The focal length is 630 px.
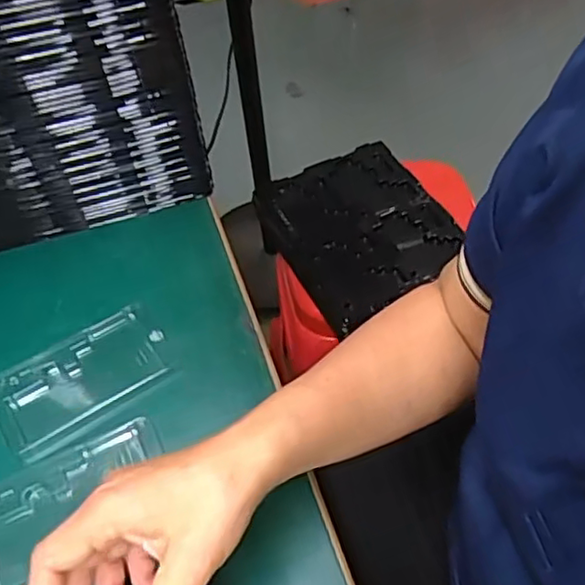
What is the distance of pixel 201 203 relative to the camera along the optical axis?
23.43 inches

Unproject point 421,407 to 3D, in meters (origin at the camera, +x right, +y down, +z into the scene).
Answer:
(0.088, 0.079, 0.423)

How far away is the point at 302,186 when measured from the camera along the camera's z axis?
914mm

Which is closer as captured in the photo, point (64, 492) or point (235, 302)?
point (64, 492)

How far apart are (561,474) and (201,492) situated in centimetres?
17.5

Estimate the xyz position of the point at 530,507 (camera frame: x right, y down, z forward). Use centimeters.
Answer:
(11.4, 10.3, 29.4)

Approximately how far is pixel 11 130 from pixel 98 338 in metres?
0.17

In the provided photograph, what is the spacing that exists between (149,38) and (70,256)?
0.675 ft

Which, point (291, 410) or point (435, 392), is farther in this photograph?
point (435, 392)

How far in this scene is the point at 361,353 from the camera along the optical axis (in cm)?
40.5

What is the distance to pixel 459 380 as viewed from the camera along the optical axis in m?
0.43

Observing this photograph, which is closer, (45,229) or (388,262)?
(45,229)

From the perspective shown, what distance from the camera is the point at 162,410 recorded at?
19.02 inches

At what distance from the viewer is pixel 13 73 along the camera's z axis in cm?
46.5

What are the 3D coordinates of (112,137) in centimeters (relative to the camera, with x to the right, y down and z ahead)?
(-14.5, -12.6, 52.5)

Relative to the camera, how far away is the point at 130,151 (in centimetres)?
54.0

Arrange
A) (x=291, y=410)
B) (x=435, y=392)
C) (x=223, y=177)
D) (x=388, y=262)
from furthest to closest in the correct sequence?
(x=223, y=177) > (x=388, y=262) > (x=435, y=392) > (x=291, y=410)

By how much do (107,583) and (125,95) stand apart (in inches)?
13.65

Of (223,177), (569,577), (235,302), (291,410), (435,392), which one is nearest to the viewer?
(569,577)

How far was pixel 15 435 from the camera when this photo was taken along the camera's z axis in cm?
46.8

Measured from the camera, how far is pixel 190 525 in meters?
0.32

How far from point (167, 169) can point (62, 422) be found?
0.23m

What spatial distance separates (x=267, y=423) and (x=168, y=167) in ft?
0.96
